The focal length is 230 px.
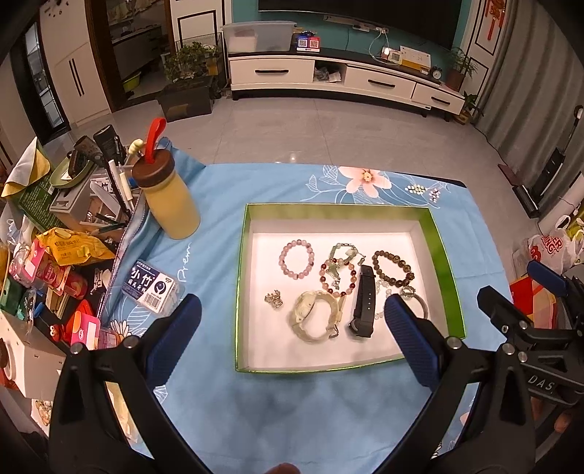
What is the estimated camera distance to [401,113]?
1.556 meters

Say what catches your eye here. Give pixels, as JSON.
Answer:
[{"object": "black watch band", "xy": [365, 303]}, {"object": "red-beaded bracelet", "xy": [338, 274]}]

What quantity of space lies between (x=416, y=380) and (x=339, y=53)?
74.78 inches

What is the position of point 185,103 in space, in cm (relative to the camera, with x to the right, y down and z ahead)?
(-73.9, -89.7, 125.4)

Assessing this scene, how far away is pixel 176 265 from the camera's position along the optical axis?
31.0 cm

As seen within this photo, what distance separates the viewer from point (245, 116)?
1344 mm

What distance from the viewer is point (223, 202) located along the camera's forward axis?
376 millimetres

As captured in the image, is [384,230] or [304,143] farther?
[304,143]

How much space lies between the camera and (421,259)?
31.6 cm

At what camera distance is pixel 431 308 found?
27.5 cm

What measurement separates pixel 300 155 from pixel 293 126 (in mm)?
296

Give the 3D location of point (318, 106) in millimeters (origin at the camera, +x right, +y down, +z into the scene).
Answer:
(196, -916, 1461)

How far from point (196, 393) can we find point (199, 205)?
304 mm

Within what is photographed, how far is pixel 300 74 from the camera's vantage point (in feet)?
4.328

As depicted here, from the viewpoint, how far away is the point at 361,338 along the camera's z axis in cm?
26.4

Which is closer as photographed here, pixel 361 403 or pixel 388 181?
pixel 361 403

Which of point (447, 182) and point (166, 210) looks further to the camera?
point (447, 182)

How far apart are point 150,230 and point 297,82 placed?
60.77 inches
